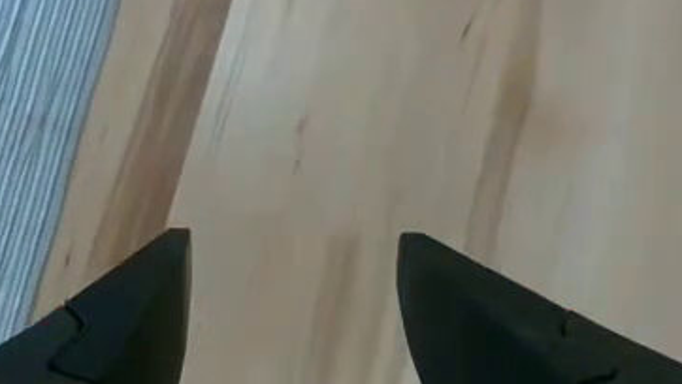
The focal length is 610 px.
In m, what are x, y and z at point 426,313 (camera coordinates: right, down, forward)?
(0.013, 0.018, 0.096)

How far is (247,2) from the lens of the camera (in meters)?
0.18

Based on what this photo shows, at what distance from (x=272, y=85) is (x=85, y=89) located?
0.06m

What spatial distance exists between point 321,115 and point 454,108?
43 millimetres

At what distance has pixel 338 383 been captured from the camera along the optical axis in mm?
185

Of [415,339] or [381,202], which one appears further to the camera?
[381,202]

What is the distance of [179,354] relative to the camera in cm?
9.5

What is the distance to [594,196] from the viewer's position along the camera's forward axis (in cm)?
20.9

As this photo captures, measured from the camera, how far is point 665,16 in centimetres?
22.0

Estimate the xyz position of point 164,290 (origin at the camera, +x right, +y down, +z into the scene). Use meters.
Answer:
(-0.024, 0.013, 0.081)

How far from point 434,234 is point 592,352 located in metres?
0.12

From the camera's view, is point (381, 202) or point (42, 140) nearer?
point (42, 140)

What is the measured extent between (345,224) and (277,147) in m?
0.03

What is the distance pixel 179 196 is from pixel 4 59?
0.216ft

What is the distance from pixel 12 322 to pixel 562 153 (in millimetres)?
176

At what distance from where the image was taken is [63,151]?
0.17 m

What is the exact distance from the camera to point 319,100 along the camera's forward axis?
18.8 cm

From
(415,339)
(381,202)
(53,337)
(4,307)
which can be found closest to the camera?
(53,337)

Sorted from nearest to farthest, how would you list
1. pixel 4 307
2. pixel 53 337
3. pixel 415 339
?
1. pixel 53 337
2. pixel 415 339
3. pixel 4 307

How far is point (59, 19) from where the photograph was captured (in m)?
0.17

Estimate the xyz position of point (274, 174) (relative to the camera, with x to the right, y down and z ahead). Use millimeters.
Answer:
(-21, -5, 184)

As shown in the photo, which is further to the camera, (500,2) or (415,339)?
(500,2)

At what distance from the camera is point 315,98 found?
0.617 ft
